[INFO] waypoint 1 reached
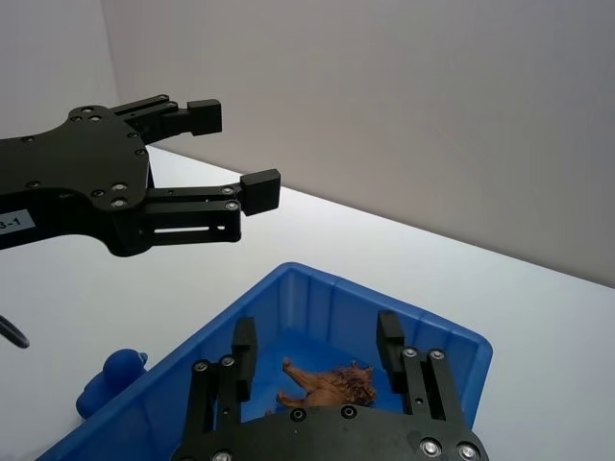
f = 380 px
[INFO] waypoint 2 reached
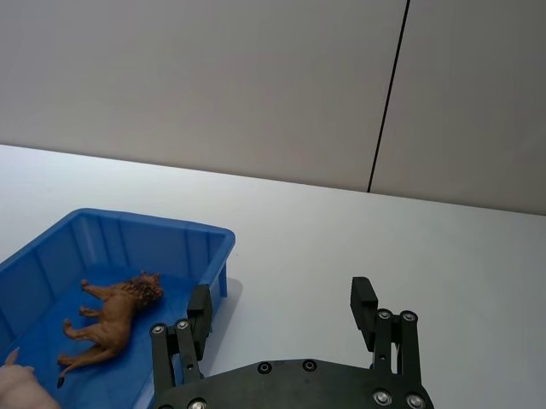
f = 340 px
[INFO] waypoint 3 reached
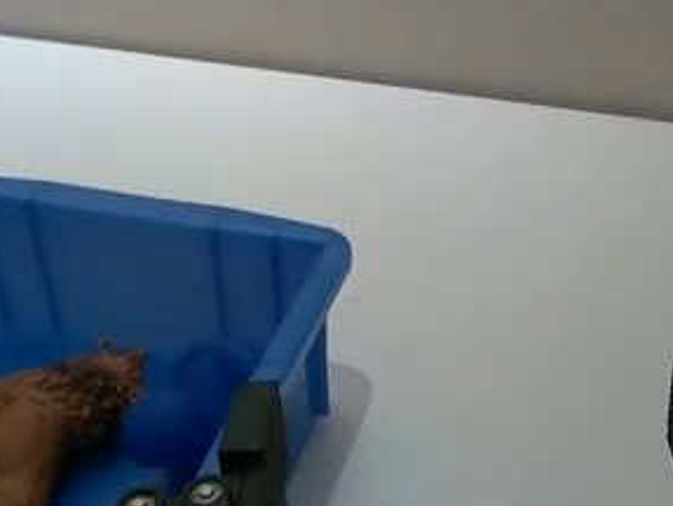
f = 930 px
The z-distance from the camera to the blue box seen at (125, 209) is 35.7 cm.
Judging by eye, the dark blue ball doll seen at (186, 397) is 37.7 cm from the camera.
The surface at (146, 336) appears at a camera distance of 39.1 cm.
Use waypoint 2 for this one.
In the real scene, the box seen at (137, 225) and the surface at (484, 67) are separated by 49.7 cm, point to point.
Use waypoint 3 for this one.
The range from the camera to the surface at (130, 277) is 37.5 cm.
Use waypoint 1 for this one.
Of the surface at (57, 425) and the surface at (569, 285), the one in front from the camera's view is the surface at (57, 425).
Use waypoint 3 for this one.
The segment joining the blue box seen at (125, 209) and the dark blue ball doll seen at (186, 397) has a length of 7.8 cm.
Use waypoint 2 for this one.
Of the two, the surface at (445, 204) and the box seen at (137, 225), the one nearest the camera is the box seen at (137, 225).
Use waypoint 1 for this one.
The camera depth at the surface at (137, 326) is 37.1 cm.
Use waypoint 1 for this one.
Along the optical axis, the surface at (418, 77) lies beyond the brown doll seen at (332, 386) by 20.8 cm.
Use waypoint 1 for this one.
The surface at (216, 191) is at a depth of 16.3 cm.
